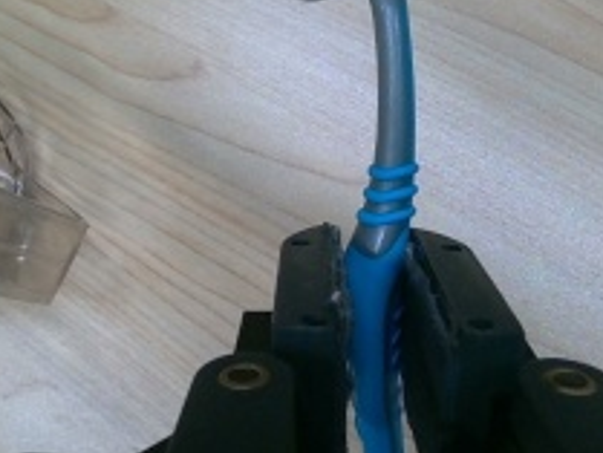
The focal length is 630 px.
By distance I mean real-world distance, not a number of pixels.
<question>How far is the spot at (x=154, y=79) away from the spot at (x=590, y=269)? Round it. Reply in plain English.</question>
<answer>distance from the spot at (x=154, y=79) to the spot at (x=590, y=269) is roughly 5 inches</answer>
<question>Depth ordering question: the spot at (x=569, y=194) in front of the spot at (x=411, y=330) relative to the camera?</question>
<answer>No</answer>
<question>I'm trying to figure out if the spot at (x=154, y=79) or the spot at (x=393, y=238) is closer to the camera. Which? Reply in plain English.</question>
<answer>Comparing how far the spot at (x=154, y=79) and the spot at (x=393, y=238) are from the camera, the nearer is the spot at (x=393, y=238).</answer>
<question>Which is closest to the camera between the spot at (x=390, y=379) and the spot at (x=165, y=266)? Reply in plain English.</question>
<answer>The nearer to the camera, of the spot at (x=390, y=379) and the spot at (x=165, y=266), is the spot at (x=390, y=379).</answer>
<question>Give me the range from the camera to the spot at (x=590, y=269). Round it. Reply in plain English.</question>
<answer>The spot at (x=590, y=269) has a depth from the camera of 6 inches.</answer>
